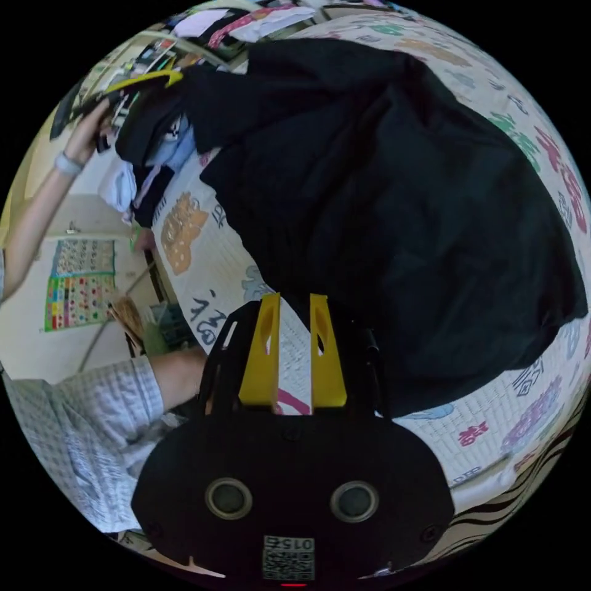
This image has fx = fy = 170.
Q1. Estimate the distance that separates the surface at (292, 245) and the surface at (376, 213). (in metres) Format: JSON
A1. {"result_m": 0.074}

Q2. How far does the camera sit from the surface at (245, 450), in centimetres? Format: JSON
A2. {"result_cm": 3.8}

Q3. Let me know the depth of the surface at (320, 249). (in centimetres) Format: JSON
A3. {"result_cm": 13.2}

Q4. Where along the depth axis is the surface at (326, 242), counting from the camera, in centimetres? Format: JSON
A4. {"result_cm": 12.9}

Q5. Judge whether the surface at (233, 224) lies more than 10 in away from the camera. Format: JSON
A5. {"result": false}

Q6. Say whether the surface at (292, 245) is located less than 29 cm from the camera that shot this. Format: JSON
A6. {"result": true}

